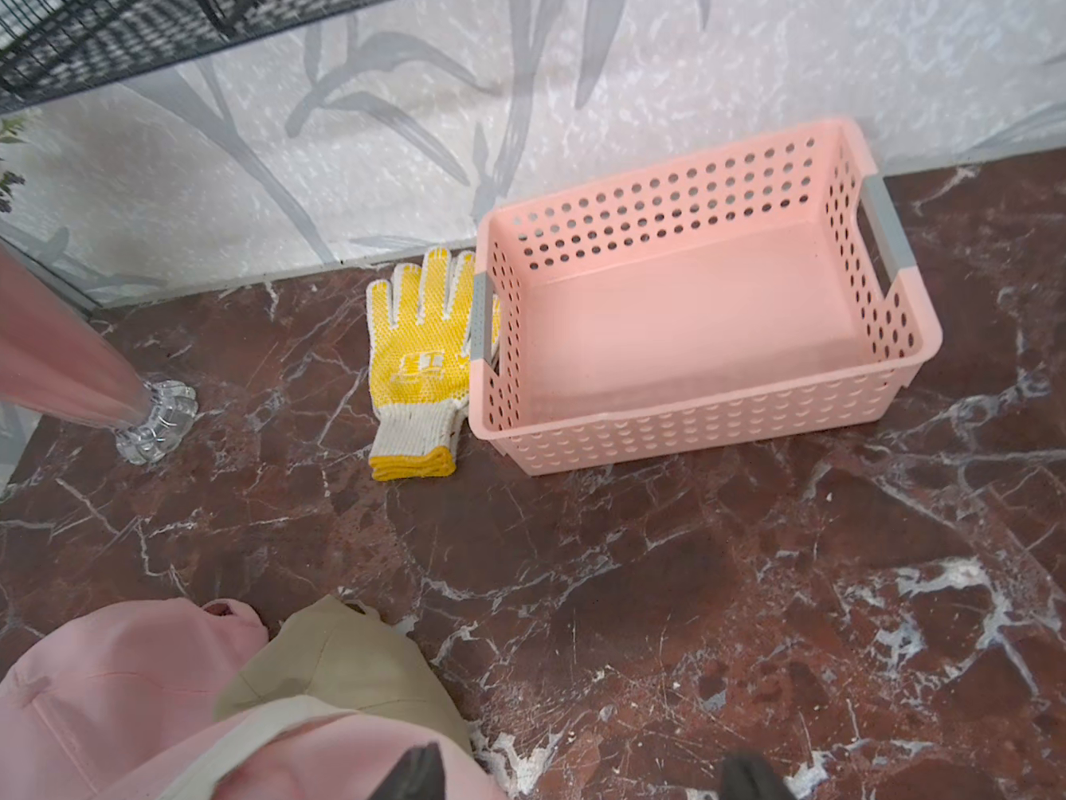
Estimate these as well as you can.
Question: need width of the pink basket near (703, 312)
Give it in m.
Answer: 0.298

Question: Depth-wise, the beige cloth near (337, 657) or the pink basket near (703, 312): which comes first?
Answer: beige cloth

